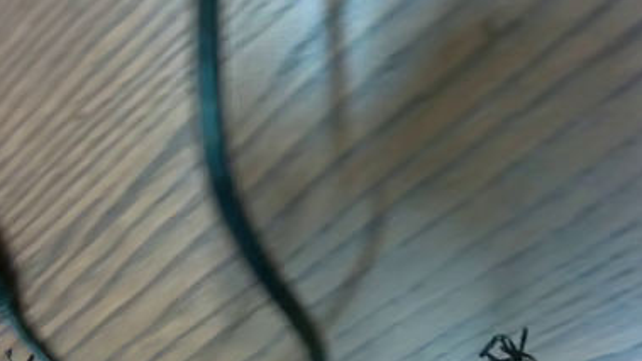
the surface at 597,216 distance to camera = 14.9cm
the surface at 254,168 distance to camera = 16.3cm
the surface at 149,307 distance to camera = 18.4cm
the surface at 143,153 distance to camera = 16.8cm
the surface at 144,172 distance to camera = 17.0cm
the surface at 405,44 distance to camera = 14.6cm
